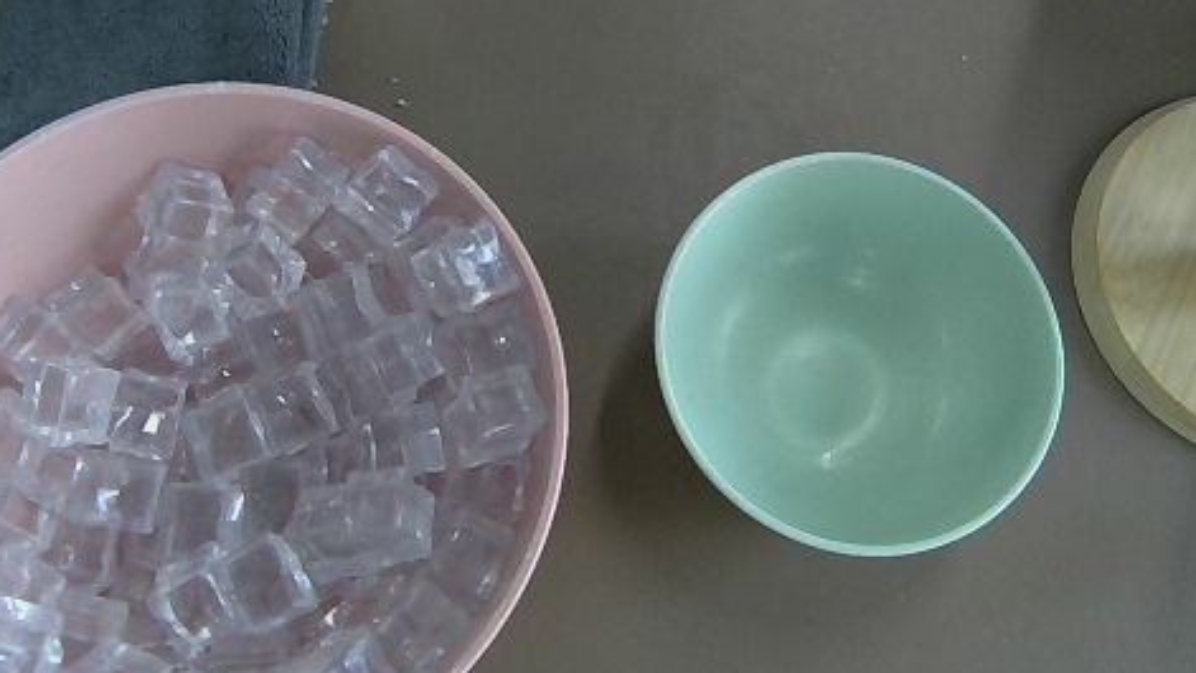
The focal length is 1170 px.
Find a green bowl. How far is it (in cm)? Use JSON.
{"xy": [859, 328], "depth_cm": 42.6}
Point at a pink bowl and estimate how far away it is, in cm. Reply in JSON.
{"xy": [41, 212], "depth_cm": 35.9}
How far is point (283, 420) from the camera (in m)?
0.371
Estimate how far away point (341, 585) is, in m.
0.351
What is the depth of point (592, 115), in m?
0.461
